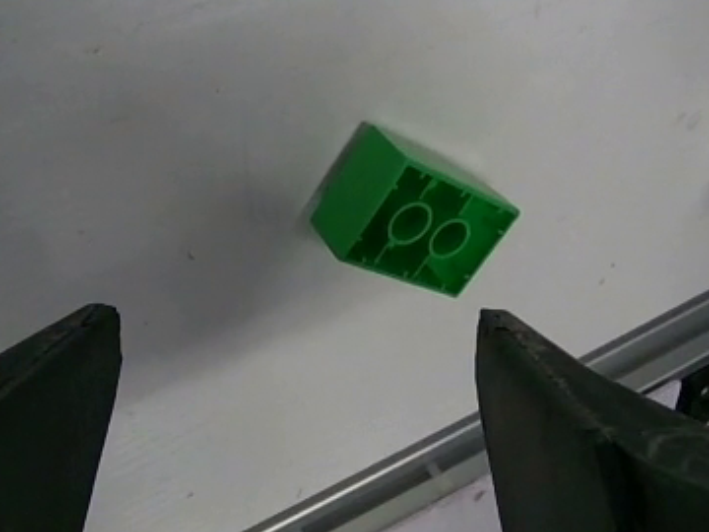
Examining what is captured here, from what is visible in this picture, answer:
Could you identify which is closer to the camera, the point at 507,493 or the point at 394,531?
the point at 507,493

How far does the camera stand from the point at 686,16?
0.768 feet

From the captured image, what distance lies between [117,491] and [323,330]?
0.08 m

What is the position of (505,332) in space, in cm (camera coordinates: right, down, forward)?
(2.5, 1.1, 12.8)

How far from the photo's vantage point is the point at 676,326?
35.1cm

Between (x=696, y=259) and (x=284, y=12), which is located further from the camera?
(x=696, y=259)

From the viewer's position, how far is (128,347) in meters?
0.21

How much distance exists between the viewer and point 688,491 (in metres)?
0.06

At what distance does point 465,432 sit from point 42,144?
21.5 centimetres

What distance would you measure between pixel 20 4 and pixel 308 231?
3.81 inches

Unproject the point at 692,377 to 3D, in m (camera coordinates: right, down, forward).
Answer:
(0.164, 0.054, 0.383)

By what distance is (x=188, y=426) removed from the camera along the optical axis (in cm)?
24.2

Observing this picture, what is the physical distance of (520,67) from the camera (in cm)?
21.6

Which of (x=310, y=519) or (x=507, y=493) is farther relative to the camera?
(x=310, y=519)

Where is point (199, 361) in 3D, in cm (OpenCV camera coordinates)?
(-4.6, 2.8, 22.8)

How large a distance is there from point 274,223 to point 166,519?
0.400 feet

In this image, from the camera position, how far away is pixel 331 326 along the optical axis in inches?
9.64

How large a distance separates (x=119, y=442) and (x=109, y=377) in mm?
98

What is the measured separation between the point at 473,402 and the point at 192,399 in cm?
12.2

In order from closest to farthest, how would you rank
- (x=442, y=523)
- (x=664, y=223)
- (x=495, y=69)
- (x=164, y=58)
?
(x=164, y=58)
(x=495, y=69)
(x=664, y=223)
(x=442, y=523)

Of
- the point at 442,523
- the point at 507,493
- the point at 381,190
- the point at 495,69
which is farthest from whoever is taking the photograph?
the point at 442,523

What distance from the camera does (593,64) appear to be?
228 mm

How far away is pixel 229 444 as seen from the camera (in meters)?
0.26
